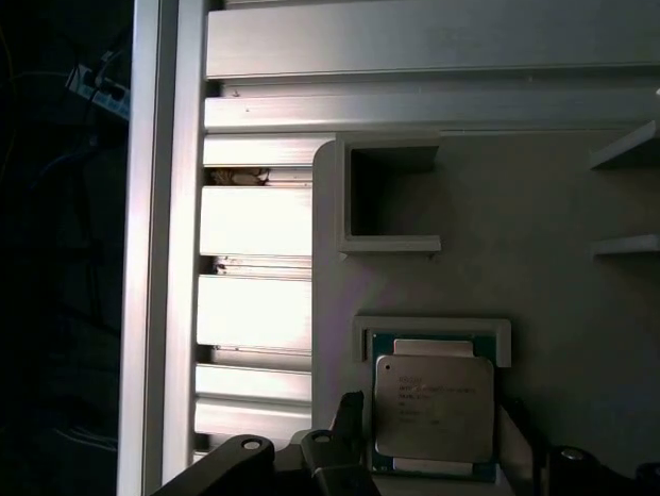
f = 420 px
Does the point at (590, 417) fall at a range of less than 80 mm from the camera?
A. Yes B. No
B.
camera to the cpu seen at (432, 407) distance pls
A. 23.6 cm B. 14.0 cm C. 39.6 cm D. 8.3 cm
B.
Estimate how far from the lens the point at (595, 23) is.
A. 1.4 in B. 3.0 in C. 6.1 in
C.
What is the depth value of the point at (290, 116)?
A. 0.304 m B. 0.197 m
B.
